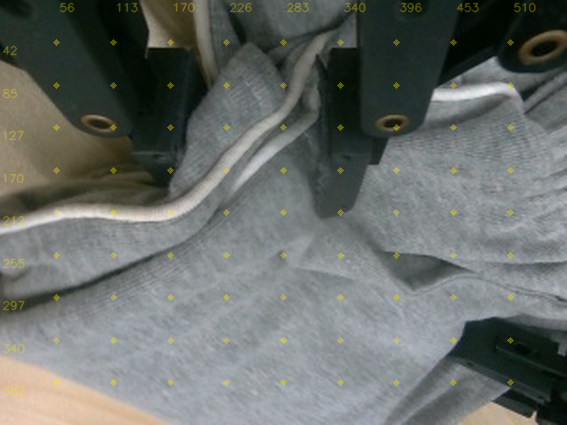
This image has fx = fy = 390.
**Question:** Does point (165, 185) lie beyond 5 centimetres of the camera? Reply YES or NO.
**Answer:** YES

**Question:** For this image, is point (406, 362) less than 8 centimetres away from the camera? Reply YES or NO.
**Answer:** NO

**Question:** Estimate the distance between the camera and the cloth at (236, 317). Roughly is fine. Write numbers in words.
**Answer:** ten centimetres

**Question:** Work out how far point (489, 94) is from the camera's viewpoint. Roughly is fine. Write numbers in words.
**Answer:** nine centimetres

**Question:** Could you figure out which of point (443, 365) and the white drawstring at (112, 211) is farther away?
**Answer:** point (443, 365)

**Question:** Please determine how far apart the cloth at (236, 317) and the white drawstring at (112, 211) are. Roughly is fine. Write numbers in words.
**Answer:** four centimetres

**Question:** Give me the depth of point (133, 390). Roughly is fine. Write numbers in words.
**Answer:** ten centimetres

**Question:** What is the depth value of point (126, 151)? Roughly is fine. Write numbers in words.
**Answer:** nine centimetres

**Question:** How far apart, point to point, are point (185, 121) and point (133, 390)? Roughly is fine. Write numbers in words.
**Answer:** seven centimetres

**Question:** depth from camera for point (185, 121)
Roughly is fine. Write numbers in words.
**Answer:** eight centimetres

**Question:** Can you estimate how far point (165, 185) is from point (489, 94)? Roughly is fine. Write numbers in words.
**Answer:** eight centimetres

